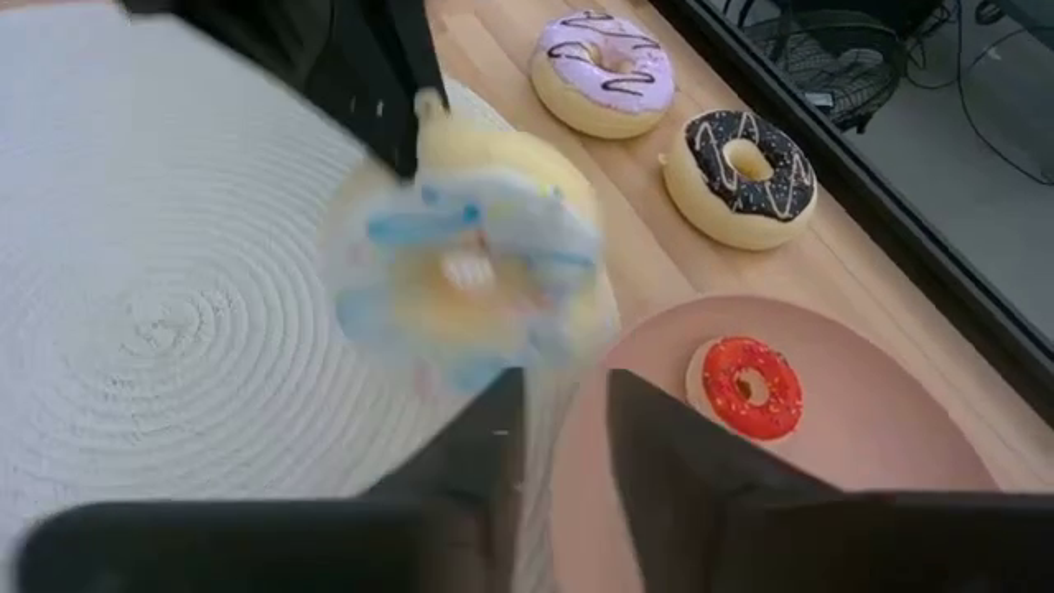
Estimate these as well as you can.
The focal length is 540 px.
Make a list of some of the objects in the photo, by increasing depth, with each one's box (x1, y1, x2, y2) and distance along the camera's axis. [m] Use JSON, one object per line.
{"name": "white round placemat", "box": [0, 5, 573, 591], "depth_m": 0.199}
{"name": "red donut", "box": [687, 336, 804, 441], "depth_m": 0.222}
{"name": "pink plate", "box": [550, 296, 996, 593], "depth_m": 0.247}
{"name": "black frosted donut", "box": [685, 110, 817, 222], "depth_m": 0.266}
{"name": "purple frosted donut", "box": [535, 10, 675, 115], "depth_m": 0.297}
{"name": "black fan", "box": [744, 10, 906, 132], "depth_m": 1.081}

